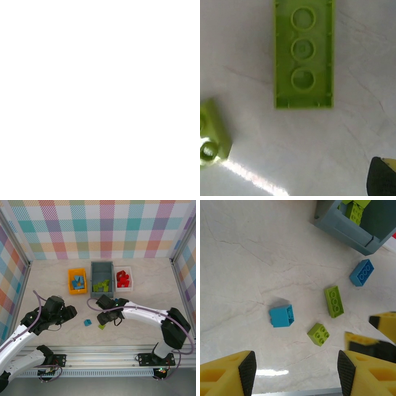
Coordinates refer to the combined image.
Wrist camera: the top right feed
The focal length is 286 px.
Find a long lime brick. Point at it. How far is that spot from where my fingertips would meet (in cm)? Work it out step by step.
Where the fingertips would meet: pixel (265, 174), depth ≈ 9.3 cm
Long lime brick: pixel (303, 48), depth ≈ 15.1 cm
Forward = object depth - fingertip depth = 15.1 - 9.3 = 5.8 cm
Right of the fingertips ≈ 2.1 cm
Down from the fingertips ≈ -4.5 cm
Straight-line distance = √(forward² + right² + down²) = √(5.8² + 2.1² + (-4.5)²) = 7.6 cm
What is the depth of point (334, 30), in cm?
15.9
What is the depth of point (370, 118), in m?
0.165
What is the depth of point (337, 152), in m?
0.168
